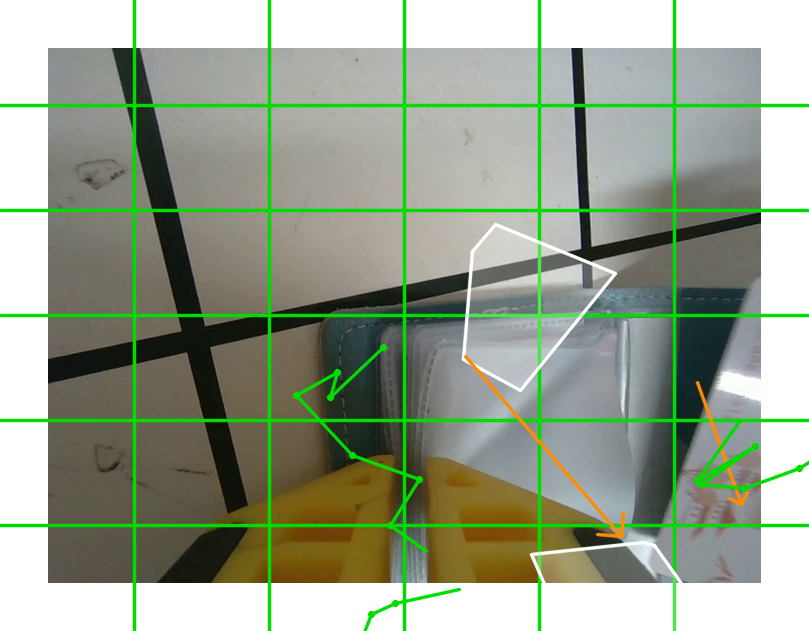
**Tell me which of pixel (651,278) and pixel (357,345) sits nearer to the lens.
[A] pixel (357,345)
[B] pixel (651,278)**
[A]

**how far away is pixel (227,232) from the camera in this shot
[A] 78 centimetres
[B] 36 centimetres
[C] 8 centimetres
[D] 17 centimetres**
[C]

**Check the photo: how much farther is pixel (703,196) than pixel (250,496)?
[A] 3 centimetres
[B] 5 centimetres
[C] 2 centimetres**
[B]

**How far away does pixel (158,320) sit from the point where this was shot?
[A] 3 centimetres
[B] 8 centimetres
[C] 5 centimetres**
[B]

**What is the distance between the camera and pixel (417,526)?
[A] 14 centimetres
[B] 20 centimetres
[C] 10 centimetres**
[C]

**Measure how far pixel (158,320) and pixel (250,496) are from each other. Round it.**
4 centimetres

